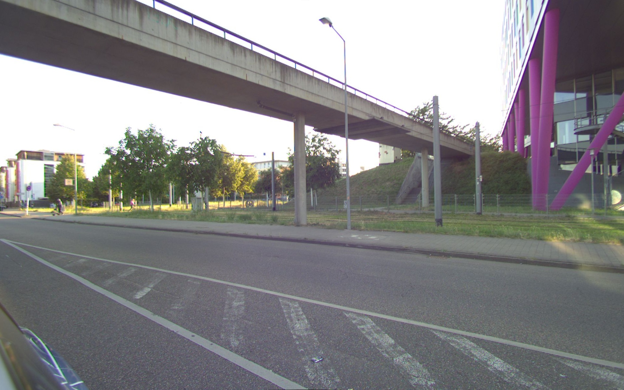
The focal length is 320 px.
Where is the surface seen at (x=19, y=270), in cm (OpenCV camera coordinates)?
(-610, 158, 689)

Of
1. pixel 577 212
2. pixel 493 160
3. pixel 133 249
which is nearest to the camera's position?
pixel 133 249

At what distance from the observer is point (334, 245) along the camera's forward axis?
429 inches

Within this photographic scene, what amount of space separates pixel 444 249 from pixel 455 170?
103ft

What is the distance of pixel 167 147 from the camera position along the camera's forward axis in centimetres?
2976

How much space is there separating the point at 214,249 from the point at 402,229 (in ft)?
25.1

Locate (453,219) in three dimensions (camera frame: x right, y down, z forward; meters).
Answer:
(9.37, 1.61, 20.78)

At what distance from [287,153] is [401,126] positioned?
17.0 metres

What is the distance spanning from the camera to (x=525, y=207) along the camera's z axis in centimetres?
2753

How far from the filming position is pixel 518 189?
30538mm

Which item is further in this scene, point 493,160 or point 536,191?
point 493,160

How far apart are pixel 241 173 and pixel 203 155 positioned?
103ft

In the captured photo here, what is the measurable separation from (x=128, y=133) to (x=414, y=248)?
27.0 meters

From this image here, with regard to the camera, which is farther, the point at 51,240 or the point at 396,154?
the point at 396,154

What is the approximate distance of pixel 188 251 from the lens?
9774mm

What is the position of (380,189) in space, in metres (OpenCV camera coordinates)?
(9.22, -0.48, 40.64)

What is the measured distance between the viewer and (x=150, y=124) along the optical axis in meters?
27.7

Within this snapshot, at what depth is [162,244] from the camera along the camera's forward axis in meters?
11.4

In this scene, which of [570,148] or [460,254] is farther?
[570,148]

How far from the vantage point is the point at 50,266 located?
7275 millimetres

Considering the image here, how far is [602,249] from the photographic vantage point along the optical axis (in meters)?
8.36

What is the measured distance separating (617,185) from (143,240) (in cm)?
3046

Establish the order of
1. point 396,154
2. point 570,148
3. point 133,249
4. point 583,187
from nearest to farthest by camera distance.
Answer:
1. point 133,249
2. point 583,187
3. point 570,148
4. point 396,154
